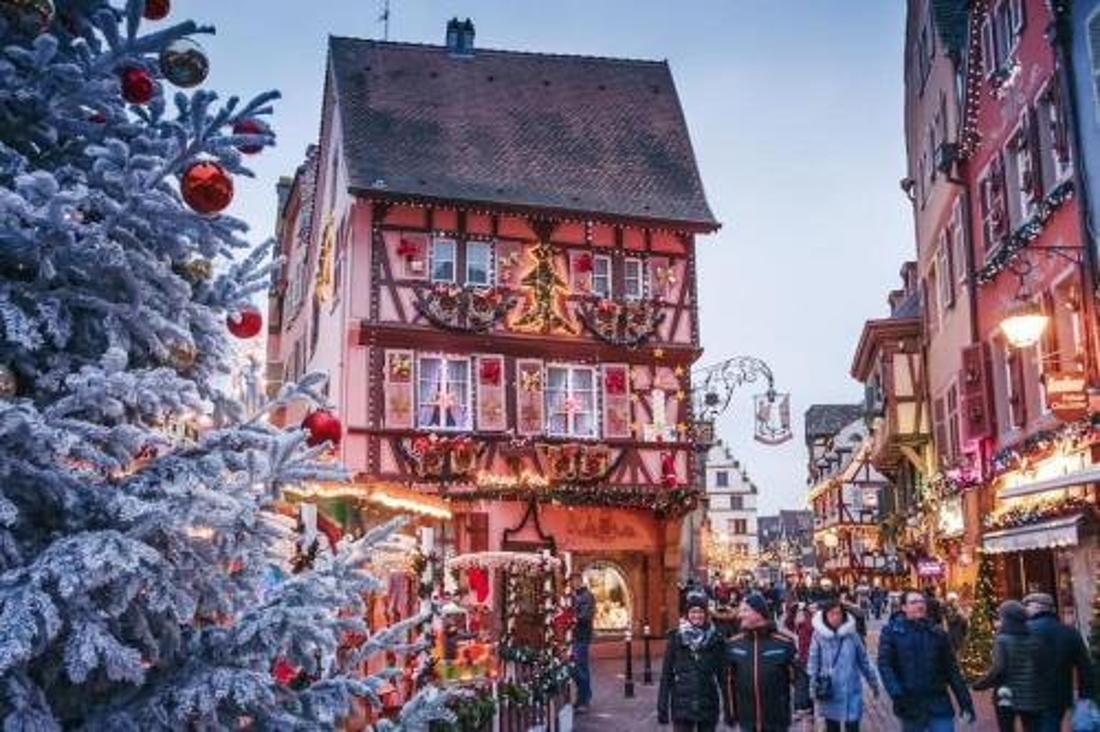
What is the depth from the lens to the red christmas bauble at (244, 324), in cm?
527.0
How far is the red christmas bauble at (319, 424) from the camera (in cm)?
610.9
